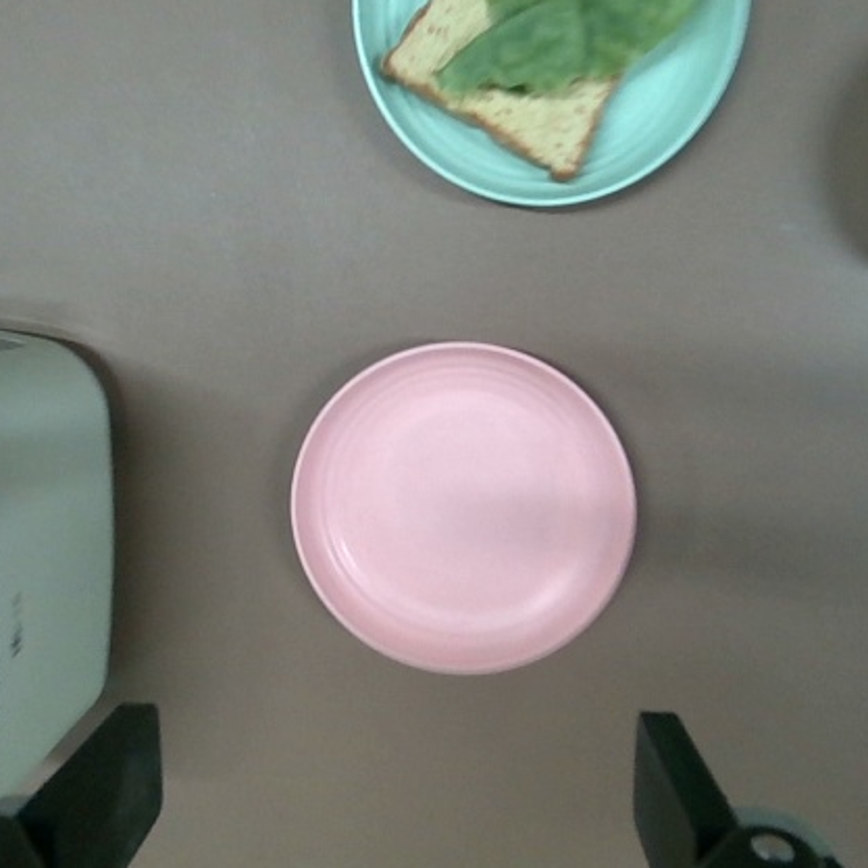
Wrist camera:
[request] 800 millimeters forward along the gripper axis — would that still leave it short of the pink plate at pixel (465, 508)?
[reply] No
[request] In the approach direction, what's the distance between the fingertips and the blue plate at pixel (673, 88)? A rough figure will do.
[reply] Approx. 28 centimeters.
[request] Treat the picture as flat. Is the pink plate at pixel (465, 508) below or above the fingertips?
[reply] The pink plate at pixel (465, 508) appears above the fingertips in the picture.
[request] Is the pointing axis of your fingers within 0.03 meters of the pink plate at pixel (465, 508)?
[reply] Yes
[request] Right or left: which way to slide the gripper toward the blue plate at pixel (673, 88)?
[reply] That's right.
